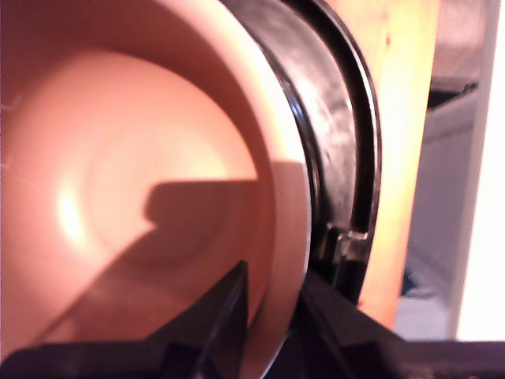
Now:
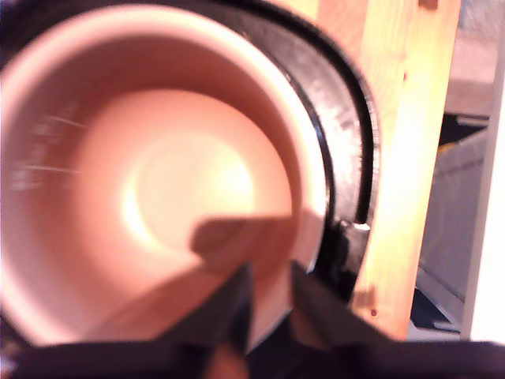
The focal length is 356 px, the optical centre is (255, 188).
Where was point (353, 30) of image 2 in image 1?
out of view
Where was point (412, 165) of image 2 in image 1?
[397, 141]
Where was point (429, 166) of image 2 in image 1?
[416, 141]
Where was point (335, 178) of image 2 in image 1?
[323, 174]
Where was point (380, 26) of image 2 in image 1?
out of view
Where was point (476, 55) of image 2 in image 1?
[446, 16]
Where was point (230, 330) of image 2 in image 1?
on the gripper
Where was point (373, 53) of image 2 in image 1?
[352, 13]
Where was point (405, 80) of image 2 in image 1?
[388, 44]
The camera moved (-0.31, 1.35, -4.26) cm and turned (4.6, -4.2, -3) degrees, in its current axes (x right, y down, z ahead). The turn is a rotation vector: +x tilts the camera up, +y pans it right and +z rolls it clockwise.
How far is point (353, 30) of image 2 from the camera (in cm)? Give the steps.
In image 1: out of view, so can't triangulate
Estimated depth ≈ 36.9 cm
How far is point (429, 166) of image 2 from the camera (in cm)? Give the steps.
In image 1: (416, 141)
Lens distortion: small
With the camera's turn undone = (416, 141) rotated by (-4.6, 4.2, 3) degrees = (449, 178)
Parallax in x = 449 - 429 = 20 px
Pixels from centre = 449 - 255 = 194 px
Depth = (focal length × move right - pixels from centre × move ahead) / parallax = (356 × (-0.31) - 194 × (-4.26)) / 20 = (-110.36 - (-826.44)) / 20 = 716.08 / 20 = 35.8 cm
